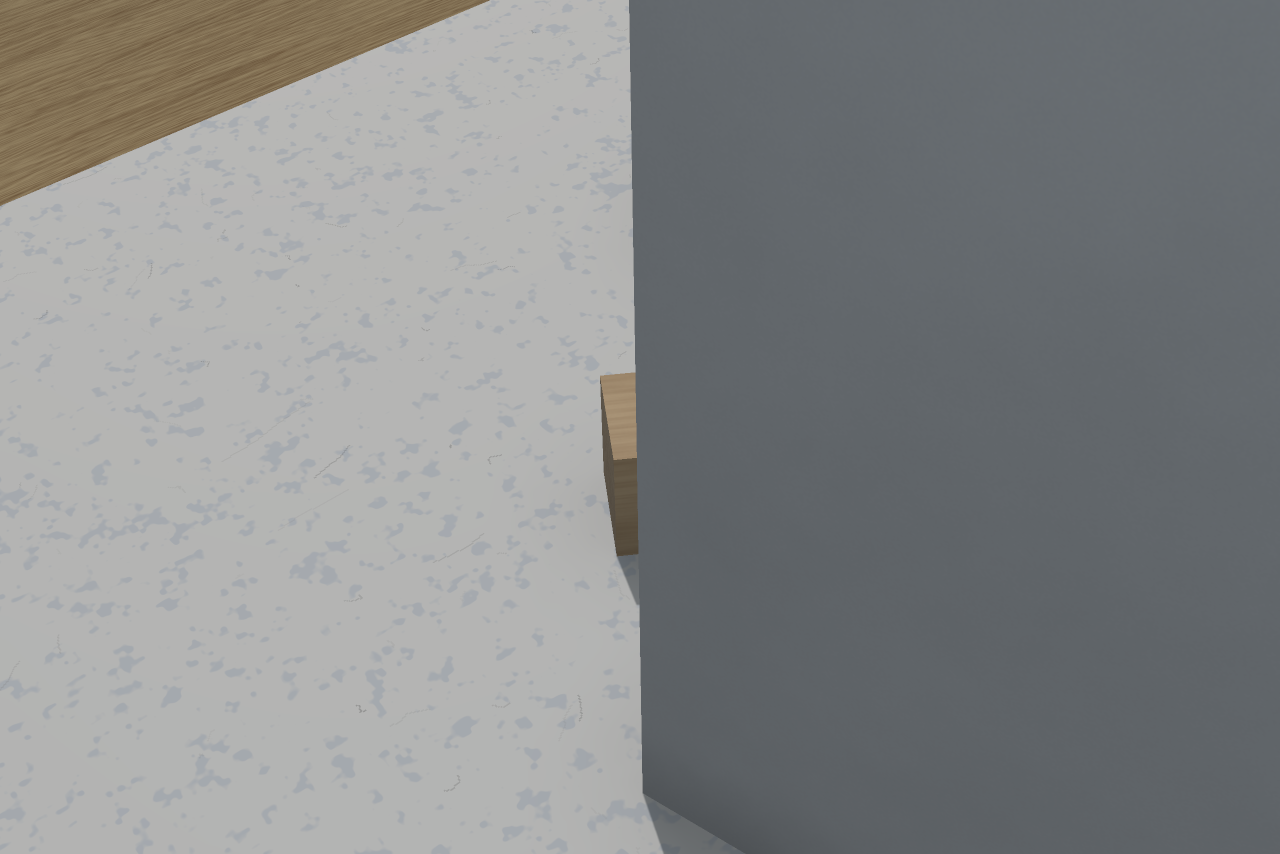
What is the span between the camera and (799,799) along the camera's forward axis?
16.07 inches

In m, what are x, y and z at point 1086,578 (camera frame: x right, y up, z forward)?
(0.084, -0.028, 0.298)

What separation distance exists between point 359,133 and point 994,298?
47.3 cm

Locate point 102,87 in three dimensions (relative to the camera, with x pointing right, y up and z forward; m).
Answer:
(-0.729, 0.461, 2.153)

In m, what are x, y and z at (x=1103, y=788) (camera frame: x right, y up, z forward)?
(0.097, -0.076, 0.333)

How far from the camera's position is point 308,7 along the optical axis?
2.30 meters

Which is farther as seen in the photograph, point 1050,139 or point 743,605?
point 743,605

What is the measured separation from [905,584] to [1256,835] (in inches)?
3.30

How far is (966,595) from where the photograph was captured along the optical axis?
0.32 m

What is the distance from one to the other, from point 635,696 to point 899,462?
195mm

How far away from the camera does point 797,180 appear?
0.28 m

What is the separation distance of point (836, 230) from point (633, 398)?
230mm

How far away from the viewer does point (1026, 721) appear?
33.5 centimetres

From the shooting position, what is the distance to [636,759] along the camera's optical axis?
0.47 meters

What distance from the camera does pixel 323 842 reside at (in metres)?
0.45

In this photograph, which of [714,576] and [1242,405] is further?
[714,576]

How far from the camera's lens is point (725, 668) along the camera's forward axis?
39.1cm

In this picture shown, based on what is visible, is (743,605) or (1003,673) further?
(743,605)

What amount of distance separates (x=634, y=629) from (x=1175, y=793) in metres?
0.21

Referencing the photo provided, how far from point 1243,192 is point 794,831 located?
0.788ft

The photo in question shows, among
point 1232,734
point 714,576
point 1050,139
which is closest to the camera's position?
point 1050,139

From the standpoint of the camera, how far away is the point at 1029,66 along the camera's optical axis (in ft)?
0.78

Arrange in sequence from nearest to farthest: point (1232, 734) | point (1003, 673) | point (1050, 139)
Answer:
point (1050, 139), point (1232, 734), point (1003, 673)
